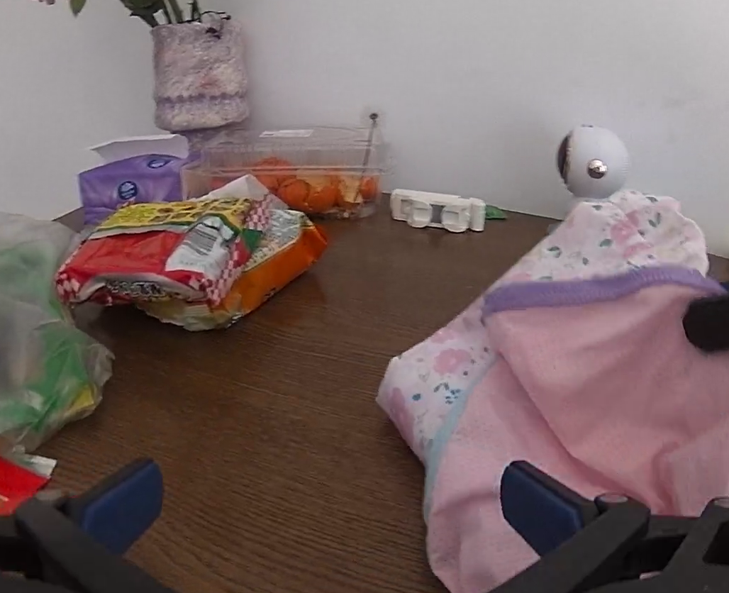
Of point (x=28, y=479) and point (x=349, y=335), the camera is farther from point (x=349, y=335).
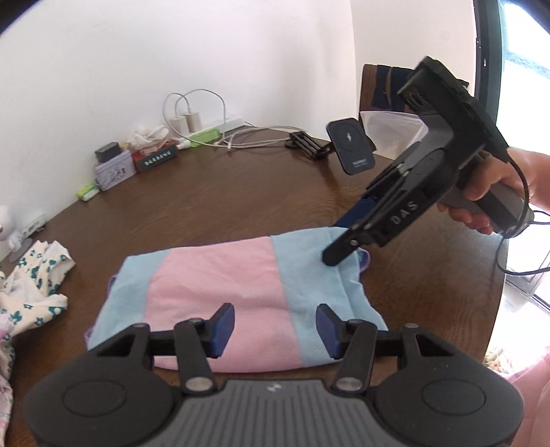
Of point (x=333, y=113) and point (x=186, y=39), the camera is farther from point (x=333, y=113).
